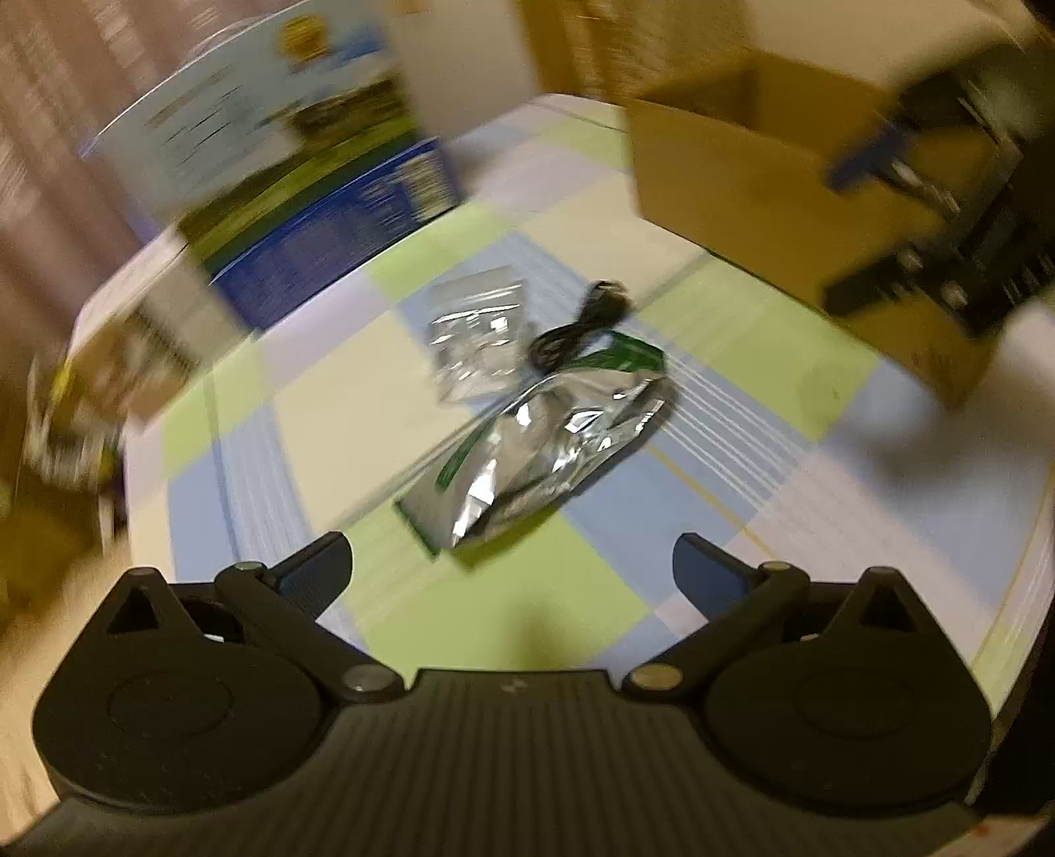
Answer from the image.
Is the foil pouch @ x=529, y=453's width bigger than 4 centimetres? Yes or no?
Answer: yes
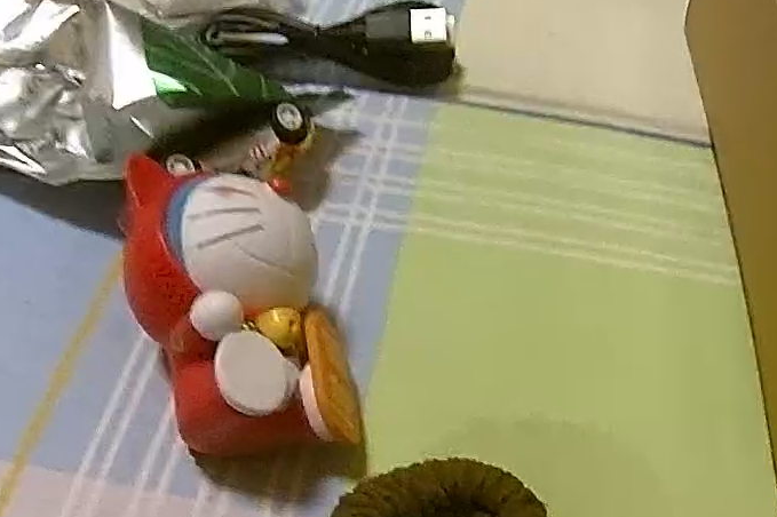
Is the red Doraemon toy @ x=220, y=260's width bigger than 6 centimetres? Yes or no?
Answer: no
